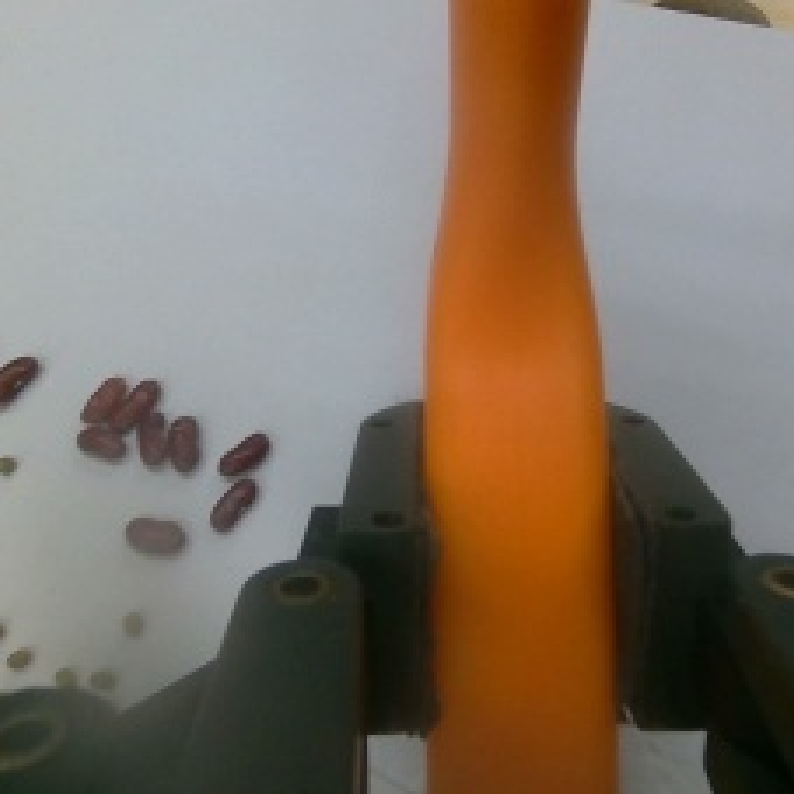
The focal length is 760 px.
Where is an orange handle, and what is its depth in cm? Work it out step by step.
Location: (522, 774)
Endpoints: (427, 421), (602, 418)
Size in the image = √((602 − 427)² + (421 − 418)²) = 175 px
True size ≈ 2.0 cm
Distance = focal length × true size / size in the image = 760 × 2.0 / 175 = 8.7 cm
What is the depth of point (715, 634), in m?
0.07
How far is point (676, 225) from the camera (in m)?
0.22
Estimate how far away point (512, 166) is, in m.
0.09
